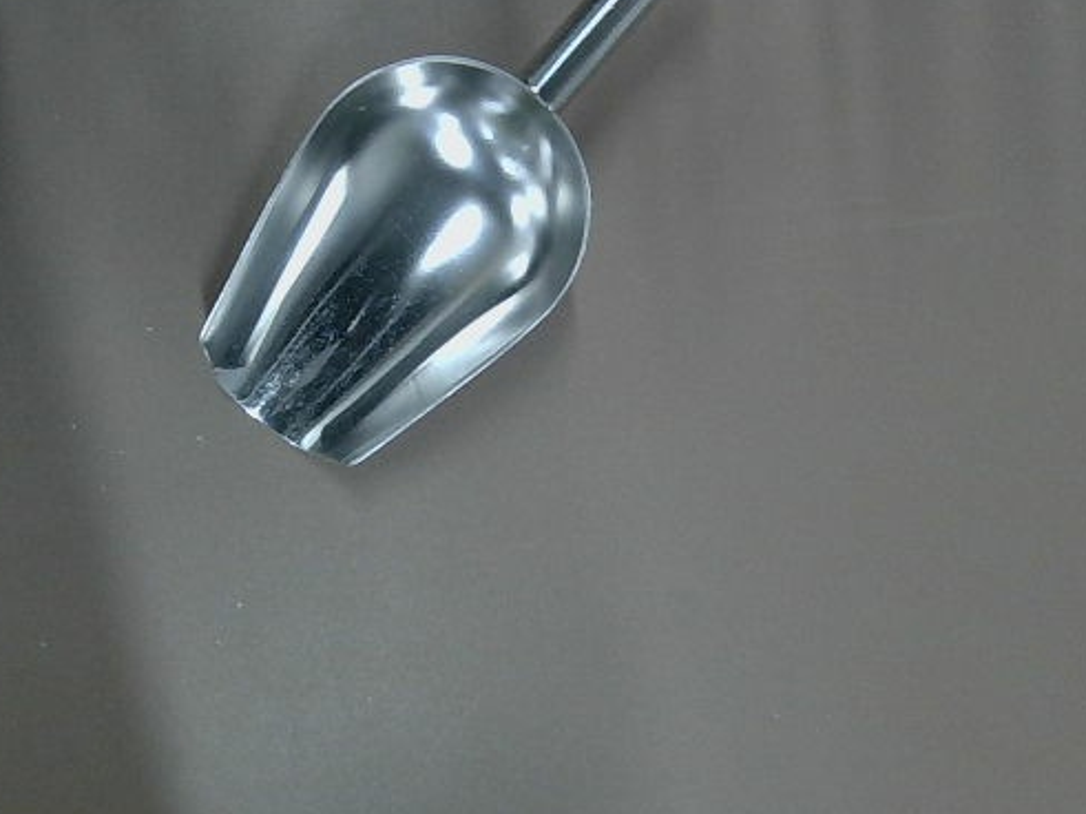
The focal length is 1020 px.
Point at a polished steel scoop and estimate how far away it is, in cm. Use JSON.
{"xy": [397, 264], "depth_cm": 34.8}
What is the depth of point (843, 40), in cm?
38.4
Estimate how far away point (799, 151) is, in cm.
38.7
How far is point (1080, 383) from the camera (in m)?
0.414
